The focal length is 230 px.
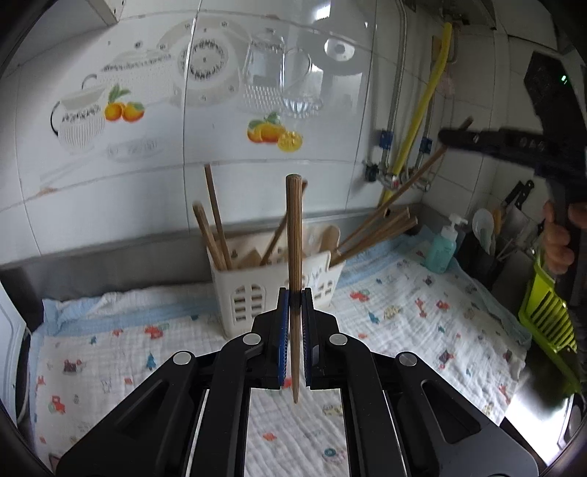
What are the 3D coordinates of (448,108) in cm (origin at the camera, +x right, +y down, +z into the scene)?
(45.1, -38.1, 47.4)

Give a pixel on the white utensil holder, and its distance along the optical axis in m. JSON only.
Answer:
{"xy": [253, 294], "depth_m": 0.269}

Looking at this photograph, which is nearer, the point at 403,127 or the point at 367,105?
the point at 367,105

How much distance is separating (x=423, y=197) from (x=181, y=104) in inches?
27.21

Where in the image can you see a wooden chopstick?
(294, 239)

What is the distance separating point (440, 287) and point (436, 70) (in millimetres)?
500

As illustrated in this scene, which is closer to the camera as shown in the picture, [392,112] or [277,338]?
[277,338]

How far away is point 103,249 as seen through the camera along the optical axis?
0.882ft

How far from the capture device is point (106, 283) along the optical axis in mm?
289

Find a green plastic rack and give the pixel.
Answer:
(547, 308)

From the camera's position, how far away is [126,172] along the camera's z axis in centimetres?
25.5

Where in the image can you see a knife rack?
(514, 209)

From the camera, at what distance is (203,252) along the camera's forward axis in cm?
36.1

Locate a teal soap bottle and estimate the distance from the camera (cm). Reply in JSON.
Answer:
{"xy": [444, 246], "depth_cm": 48.5}

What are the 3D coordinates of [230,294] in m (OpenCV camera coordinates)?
(-0.078, 0.068, 0.256)

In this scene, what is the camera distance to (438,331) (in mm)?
347

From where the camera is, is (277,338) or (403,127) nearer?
(277,338)

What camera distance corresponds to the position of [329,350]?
0.235 ft

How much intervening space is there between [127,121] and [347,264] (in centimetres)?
51.4

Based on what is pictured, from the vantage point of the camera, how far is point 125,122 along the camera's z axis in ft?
0.71

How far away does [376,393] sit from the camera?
0.05 metres

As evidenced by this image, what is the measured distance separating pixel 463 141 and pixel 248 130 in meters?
0.29

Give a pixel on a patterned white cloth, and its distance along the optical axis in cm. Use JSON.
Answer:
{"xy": [404, 294], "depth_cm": 43.5}
